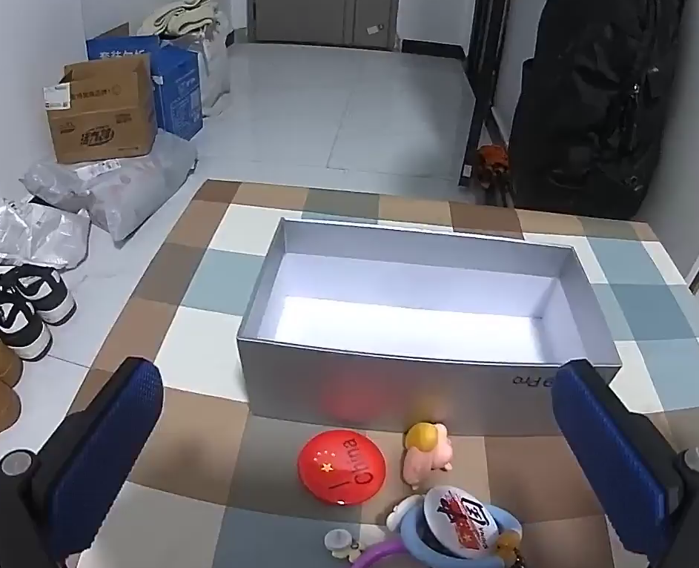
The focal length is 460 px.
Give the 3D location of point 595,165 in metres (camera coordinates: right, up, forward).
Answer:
(0.314, 0.144, 0.507)

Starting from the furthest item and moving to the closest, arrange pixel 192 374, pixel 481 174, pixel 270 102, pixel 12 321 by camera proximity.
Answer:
pixel 270 102, pixel 481 174, pixel 12 321, pixel 192 374

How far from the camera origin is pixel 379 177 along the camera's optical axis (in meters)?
1.27

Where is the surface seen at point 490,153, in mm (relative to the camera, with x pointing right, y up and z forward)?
(403, 368, 1223)

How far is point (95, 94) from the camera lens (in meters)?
0.90

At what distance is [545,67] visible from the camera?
54.5 centimetres

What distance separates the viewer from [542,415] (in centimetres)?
21.8

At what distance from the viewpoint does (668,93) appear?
1.414 ft

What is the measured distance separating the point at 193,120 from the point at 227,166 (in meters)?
0.26

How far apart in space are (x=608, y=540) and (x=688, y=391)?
133 mm

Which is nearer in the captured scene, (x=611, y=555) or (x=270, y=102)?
(x=611, y=555)

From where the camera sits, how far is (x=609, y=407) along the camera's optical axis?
8.1 cm

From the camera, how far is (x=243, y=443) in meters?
0.22

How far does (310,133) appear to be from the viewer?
1.46 meters

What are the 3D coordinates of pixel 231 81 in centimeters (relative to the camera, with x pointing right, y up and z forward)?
(-51.9, 86.8, 180.4)

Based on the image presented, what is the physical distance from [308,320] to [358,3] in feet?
7.92

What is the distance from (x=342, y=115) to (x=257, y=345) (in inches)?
59.89

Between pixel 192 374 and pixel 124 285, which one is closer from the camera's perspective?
pixel 192 374

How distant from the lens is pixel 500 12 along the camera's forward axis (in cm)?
87.9

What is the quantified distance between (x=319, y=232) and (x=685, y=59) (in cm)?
52.7

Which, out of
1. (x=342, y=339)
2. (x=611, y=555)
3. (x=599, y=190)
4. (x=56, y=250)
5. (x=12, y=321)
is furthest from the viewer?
(x=56, y=250)

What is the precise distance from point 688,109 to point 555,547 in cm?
52.9

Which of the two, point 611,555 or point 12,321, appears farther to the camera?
point 12,321
